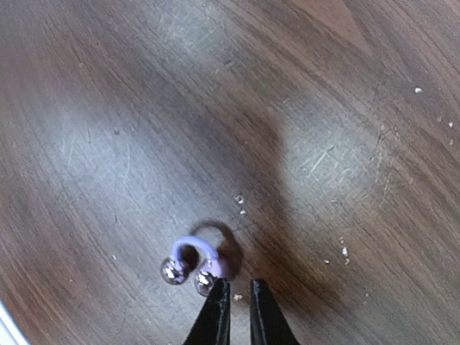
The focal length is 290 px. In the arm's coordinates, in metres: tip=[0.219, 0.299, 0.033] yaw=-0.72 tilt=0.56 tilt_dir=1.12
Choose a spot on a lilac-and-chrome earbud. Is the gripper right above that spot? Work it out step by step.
Lilac-and-chrome earbud: at (176, 269)
Going straight down, the gripper lands at: (248, 272)
Offset right in the image ≈ -0.031 m
Offset up in the image ≈ 0.001 m
Image right, in the arm's axes = (cos(yaw), sin(yaw)) = (cos(-0.72), sin(-0.72)) = (0.752, -0.659)
Image up, in the arm's axes = (-sin(yaw), cos(yaw)) = (0.659, 0.752)
Move = offset right × image right + offset up × image up = -0.031 × (0.752, -0.659) + 0.001 × (0.659, 0.752) = (-0.023, 0.021) m
Target = tip + move = (0.219, 0.299) + (-0.023, 0.021) = (0.196, 0.320) m
Length of the move = √((-0.023)² + 0.021²) = 0.031 m
Lined up (within 0.02 m)? 0.031 ≥ 0.02, so no
